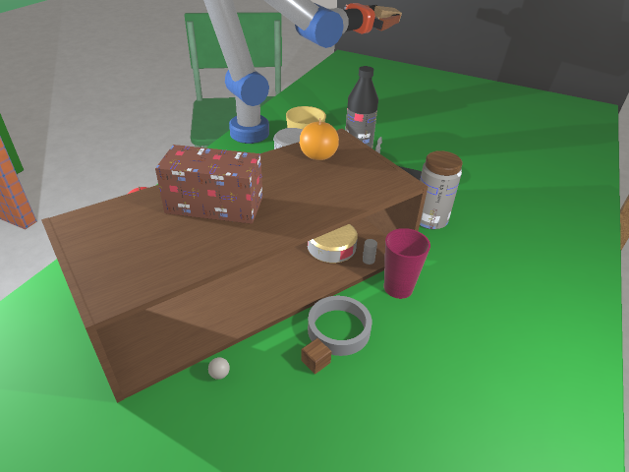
**Question:** Let me know whether point column 257, row 148 is farther from the camera than 100 inches. Reply YES or NO.
**Answer:** NO

**Question:** camera to the cup located at column 401, row 265 distance pls
**Answer:** 28.0 inches

**Question:** checking depth order, the ball located at column 218, row 368 or the jar located at column 439, row 188 nearer the camera?
**Answer:** the ball

**Question:** Report the depth value at the cube located at column 315, row 356.
**Answer:** 25.3 inches

**Question:** the camera and point column 222, row 25 more than 20 inches apart? Reply YES or NO.
**Answer:** YES

**Question:** In terms of depth, which comes first from the camera: point column 425, row 251 or point column 116, row 265?
**Answer:** point column 116, row 265

**Question:** From the camera's point of view, is point column 450, row 204 or point column 206, row 228 farther away?
**Answer:** point column 450, row 204

